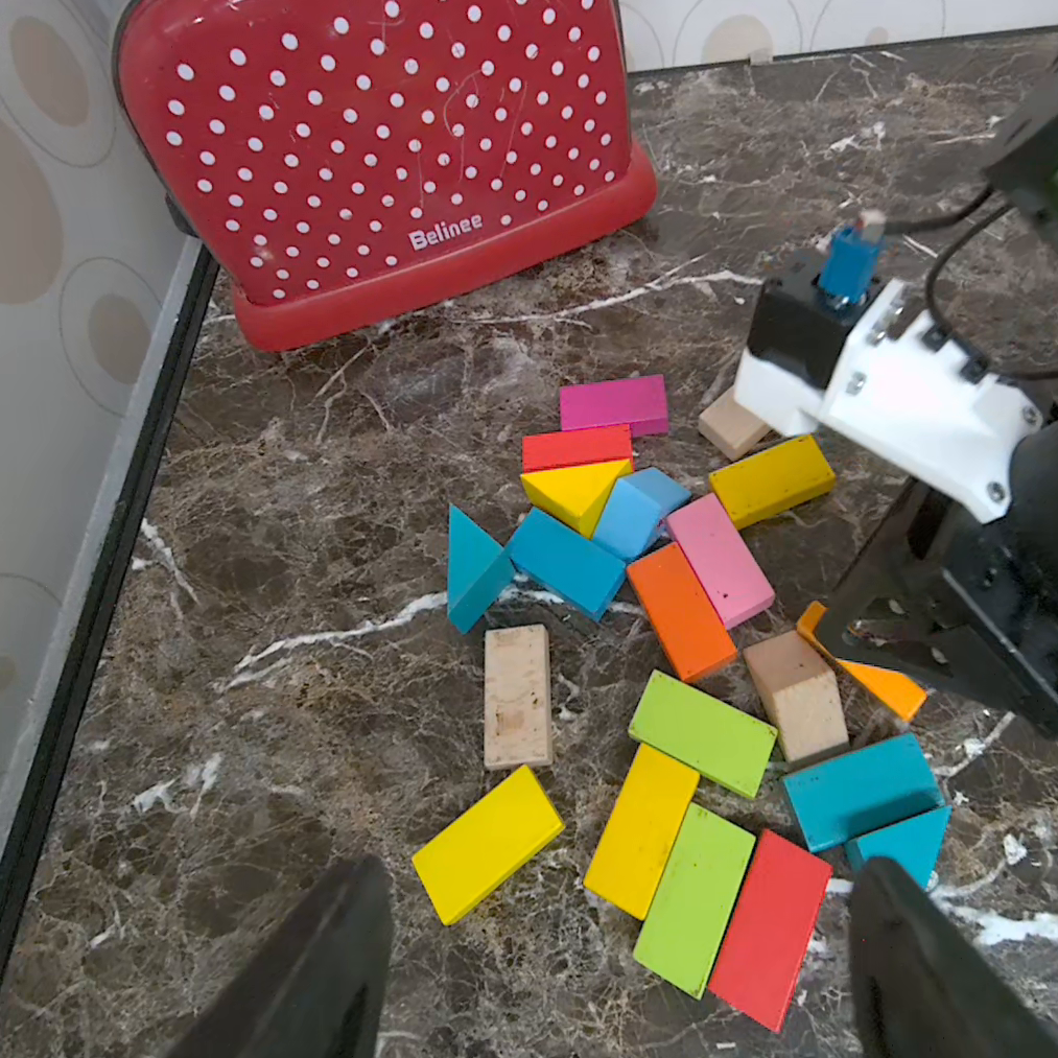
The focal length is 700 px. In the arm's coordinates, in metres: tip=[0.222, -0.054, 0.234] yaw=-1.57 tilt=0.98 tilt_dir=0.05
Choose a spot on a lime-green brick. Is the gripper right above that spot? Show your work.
Lime-green brick: at (684, 927)
Spot straight below the gripper: (656, 909)
Offset right in the picture ≈ 0.011 m
Offset up in the picture ≈ -0.006 m
Picture right, in the arm's axes = (cos(yaw), sin(yaw)) = (cos(-1.57), sin(-1.57)) = (0.001, -1.000)
Picture up, in the arm's axes = (-sin(yaw), cos(yaw)) = (1.000, 0.001)
Move = offset right × picture right + offset up × picture up = 0.011 × (0.001, -1.000) + (-0.006) × (1.000, 0.001) = (-0.006, -0.011) m
Target = tip + move = (0.222, -0.054) + (-0.006, -0.011) = (0.216, -0.065) m
Distance to move = √((-0.006)² + (-0.011)²) = 0.013 m
Lined up (within 0.02 m)? 0.013 < 0.02, so yes
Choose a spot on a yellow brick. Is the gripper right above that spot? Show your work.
Yellow brick: at (496, 836)
Spot straight below the gripper: (656, 909)
Offset right in the picture ≈ -0.068 m
Offset up in the picture ≈ 0.026 m
Picture right, in the arm's axes = (cos(yaw), sin(yaw)) = (cos(-1.57), sin(-1.57)) = (0.001, -1.000)
Picture up, in the arm's axes = (-sin(yaw), cos(yaw)) = (1.000, 0.001)
Move = offset right × picture right + offset up × picture up = -0.068 × (0.001, -1.000) + 0.026 × (1.000, 0.001) = (0.026, 0.068) m
Target = tip + move = (0.222, -0.054) + (0.026, 0.068) = (0.248, 0.014) m
Distance to move = √(0.026² + 0.068²) = 0.073 m
Lined up (within 0.02 m)? 0.073 ≥ 0.02, so no
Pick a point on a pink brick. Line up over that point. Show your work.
Pink brick: at (712, 544)
Spot straight below the gripper: (656, 909)
Offset right in the picture ≈ 0.034 m
Offset up in the picture ≈ 0.150 m
Picture right, in the arm's axes = (cos(yaw), sin(yaw)) = (cos(-1.57), sin(-1.57)) = (0.001, -1.000)
Picture up, in the arm's axes = (-sin(yaw), cos(yaw)) = (1.000, 0.001)
Move = offset right × picture right + offset up × picture up = 0.034 × (0.001, -1.000) + 0.150 × (1.000, 0.001) = (0.150, -0.034) m
Target = tip + move = (0.222, -0.054) + (0.150, -0.034) = (0.372, -0.088) m
Distance to move = √(0.150² + (-0.034)²) = 0.154 m
Lined up to begin with (within 0.02 m)? 0.154 ≥ 0.02, so no
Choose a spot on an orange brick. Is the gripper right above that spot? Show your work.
Orange brick: at (677, 606)
Spot straight below the gripper: (656, 909)
Offset right in the picture ≈ 0.015 m
Offset up in the picture ≈ 0.120 m
Picture right, in the arm's axes = (cos(yaw), sin(yaw)) = (cos(-1.57), sin(-1.57)) = (0.001, -1.000)
Picture up, in the arm's axes = (-sin(yaw), cos(yaw)) = (1.000, 0.001)
Move = offset right × picture right + offset up × picture up = 0.015 × (0.001, -1.000) + 0.120 × (1.000, 0.001) = (0.120, -0.015) m
Target = tip + move = (0.222, -0.054) + (0.120, -0.015) = (0.342, -0.069) m
Distance to move = √(0.120² + (-0.015)²) = 0.121 m
Lined up (within 0.02 m)? 0.121 ≥ 0.02, so no
